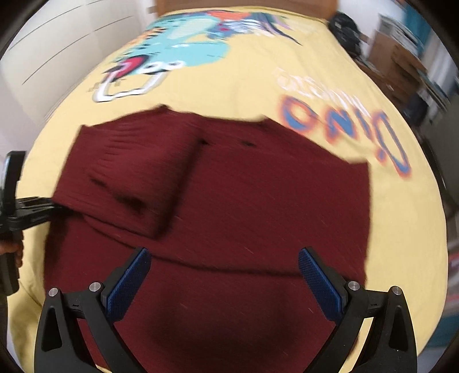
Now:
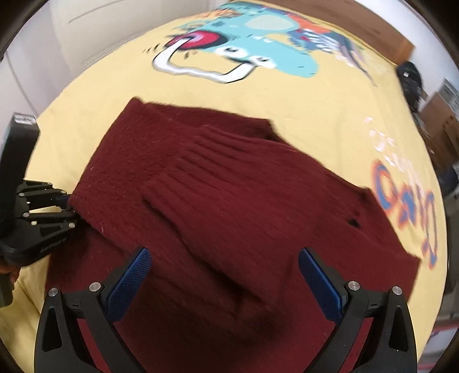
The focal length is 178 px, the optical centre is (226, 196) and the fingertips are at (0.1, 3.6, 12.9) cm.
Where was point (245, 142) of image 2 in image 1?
[143, 122]
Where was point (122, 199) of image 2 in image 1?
[78, 183]
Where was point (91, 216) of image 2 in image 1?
[62, 200]
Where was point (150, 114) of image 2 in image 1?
[91, 131]
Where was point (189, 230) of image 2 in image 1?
[112, 182]
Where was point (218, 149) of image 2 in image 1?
[125, 132]
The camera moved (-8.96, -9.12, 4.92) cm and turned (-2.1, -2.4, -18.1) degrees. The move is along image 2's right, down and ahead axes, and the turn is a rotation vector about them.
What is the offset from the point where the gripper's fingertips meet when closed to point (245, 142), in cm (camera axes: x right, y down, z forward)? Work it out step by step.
Match in image 1: (143, 122)
Lens distortion: too large to triangulate
Depth by eye: about 16.2 cm
Right of the camera: about 1.8 cm
Down from the camera: about -5.1 cm
Offset = (right, down, depth) - fingertips = (1.8, -5.1, 16.2) - (0.1, 3.6, 12.9) = (1.7, -8.7, 3.3) cm
Would closing now pinch that exact spot? no
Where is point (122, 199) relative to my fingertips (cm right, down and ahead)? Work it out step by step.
Match in image 1: (78, 183)
Lens distortion: too large to triangulate
Depth by eye: about 13.2 cm
Right of the camera: about -8.9 cm
Down from the camera: about 0.3 cm
Offset = (right, down, depth) - fingertips = (-8.9, 0.3, 13.2) - (0.1, 3.6, 12.9) = (-9.0, -3.3, 0.3) cm
Would closing now pinch that exact spot? no
